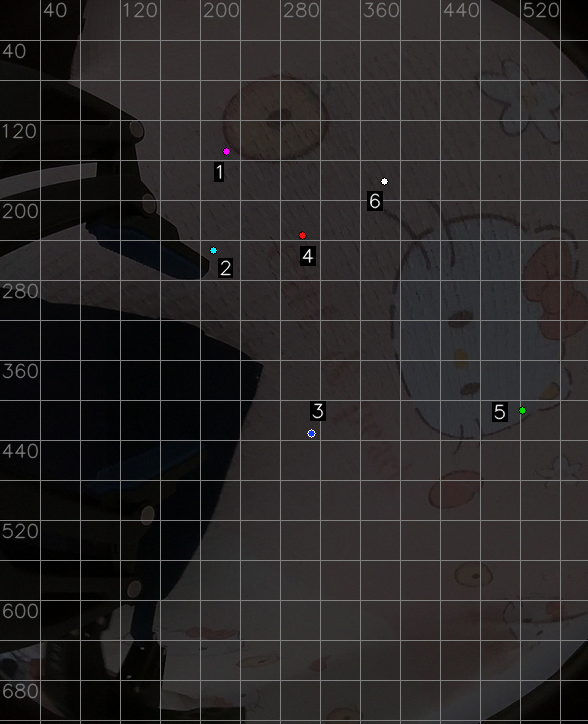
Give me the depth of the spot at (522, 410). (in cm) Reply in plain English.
15.6 centimeters or so.
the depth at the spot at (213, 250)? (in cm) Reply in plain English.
About 14.2 centimeters from the camera.
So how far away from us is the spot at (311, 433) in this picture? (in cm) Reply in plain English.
About 18.2 centimeters.
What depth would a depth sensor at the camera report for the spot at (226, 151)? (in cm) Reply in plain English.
Somewhere near 12.6 centimeters.
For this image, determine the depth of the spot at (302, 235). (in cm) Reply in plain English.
Estimated at 14.3 centimeters.
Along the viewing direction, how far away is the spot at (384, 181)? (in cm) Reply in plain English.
It's about 12.2 centimeters away.
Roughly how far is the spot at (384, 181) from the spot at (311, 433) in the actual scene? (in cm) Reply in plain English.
Straight line: 16.3 centimeters.
